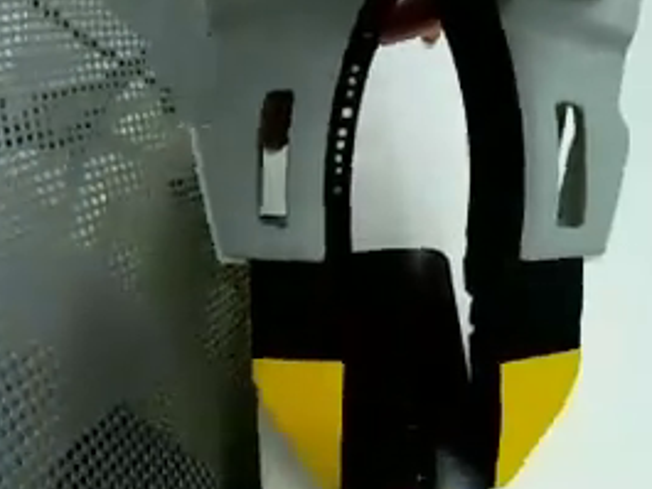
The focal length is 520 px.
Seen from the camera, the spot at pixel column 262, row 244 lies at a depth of one hundred fourteen millimetres.
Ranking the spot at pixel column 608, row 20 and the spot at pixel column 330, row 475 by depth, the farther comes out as the spot at pixel column 330, row 475.
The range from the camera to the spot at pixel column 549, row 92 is one hundred millimetres.
